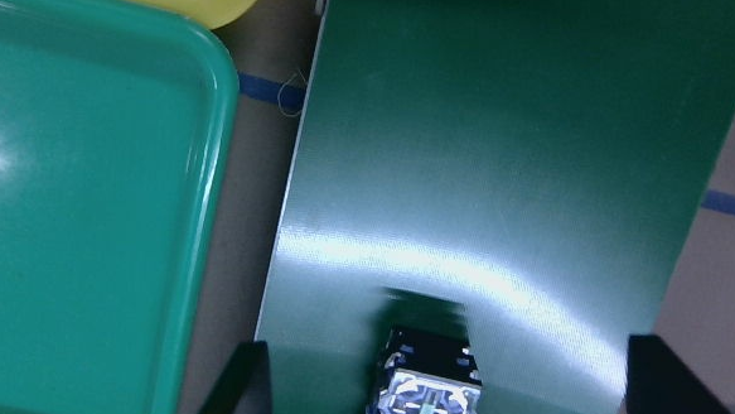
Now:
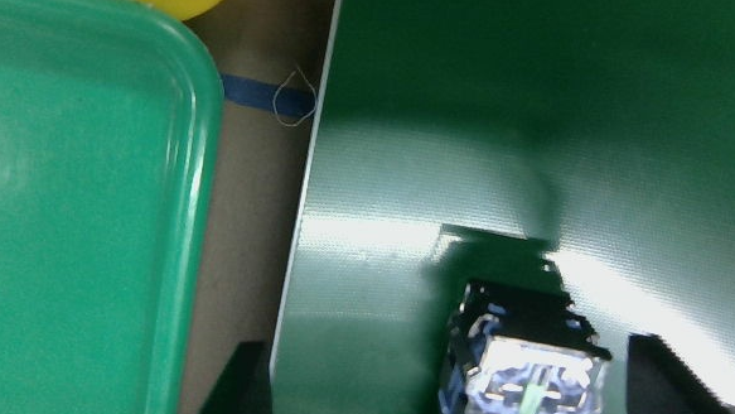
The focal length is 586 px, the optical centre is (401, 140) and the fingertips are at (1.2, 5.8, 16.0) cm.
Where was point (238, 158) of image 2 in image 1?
[248, 141]
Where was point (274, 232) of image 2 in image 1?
[272, 205]
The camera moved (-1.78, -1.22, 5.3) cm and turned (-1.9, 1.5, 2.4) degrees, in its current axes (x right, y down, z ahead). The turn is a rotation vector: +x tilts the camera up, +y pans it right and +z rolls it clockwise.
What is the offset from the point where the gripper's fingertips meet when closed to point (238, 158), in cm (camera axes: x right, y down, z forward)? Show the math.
Same point in image 1: (248, 141)
Lens distortion: small
Without the rotation = (248, 141) rotated by (1.9, -1.5, -2.4) degrees = (231, 128)
Parallax in y = 128 - 158 = -30 px
Pixels from centre = 128 - 140 = -12 px
Depth = (focal length * move down - pixels from centre * move ahead) / parallax = (586 * (-1.22) - (-12) * 5.3) / (-30) = (-714.92 - (-63.6)) / (-30) = -651.32 / (-30) = 21.7 cm
Right of the camera = (x - centre x) * depth / focal length = (238 - 401) * 21.7 / 586 = -6.0 cm
Down from the camera = (y - centre y) * depth / focal length = (158 - 140) * 21.7 / 586 = 0.7 cm
Offset = (right, down, depth) - fingertips = (-6.0, 0.7, 21.7) - (1.2, 5.8, 16.0) = (-7.2, -5.1, 5.7) cm
Between the fingers? no
